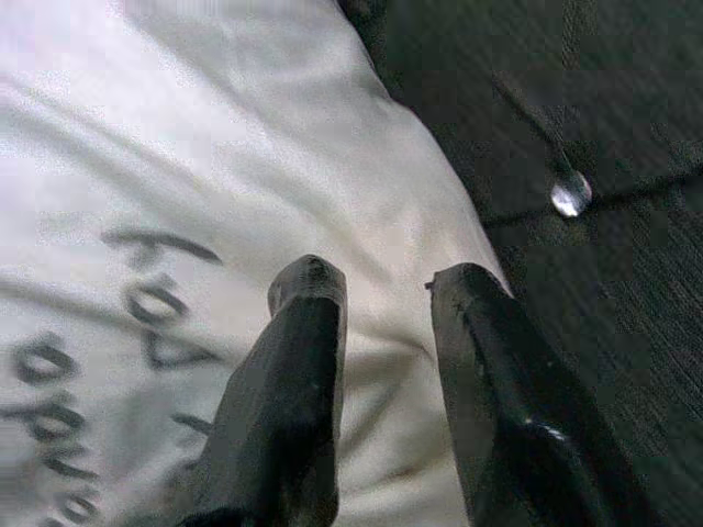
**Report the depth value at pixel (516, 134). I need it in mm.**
Somewhere near 246 mm.

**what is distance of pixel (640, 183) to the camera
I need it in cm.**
Roughly 18.7 cm.

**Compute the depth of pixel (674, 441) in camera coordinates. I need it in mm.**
I'd estimate 174 mm.

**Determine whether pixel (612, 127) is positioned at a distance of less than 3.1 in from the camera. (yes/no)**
No.

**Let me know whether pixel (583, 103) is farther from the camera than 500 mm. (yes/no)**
No.

